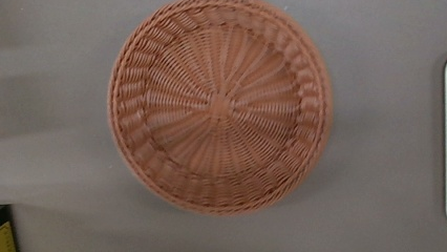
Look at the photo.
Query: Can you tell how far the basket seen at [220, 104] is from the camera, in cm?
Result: 57.0 cm
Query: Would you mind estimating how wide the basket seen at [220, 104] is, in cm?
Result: 29.2 cm
